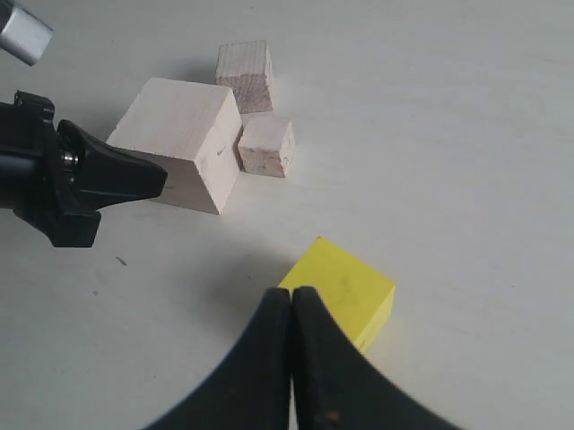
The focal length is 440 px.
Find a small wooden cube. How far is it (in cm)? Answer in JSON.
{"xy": [244, 73], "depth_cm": 41.9}
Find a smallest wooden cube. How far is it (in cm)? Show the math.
Pixel: (265, 144)
Edge pixels: (260, 174), (272, 113)
Size in the image = √((272 − 260)² + (174 − 113)²) = 62 px
Real size ≈ 5.6 cm
Depth = focal length × real size / size in the image = 440 × 5.6 / 62 = 39.7 cm
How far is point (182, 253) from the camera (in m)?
0.38
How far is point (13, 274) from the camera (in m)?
0.40
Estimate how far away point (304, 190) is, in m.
0.40
